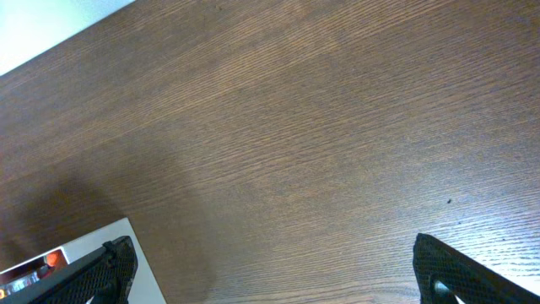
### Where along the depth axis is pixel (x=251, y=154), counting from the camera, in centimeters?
31.8 centimeters

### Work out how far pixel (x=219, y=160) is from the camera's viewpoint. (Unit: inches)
12.9 inches

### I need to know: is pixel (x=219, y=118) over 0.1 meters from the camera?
Yes

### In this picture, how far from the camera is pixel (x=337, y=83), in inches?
11.4 inches

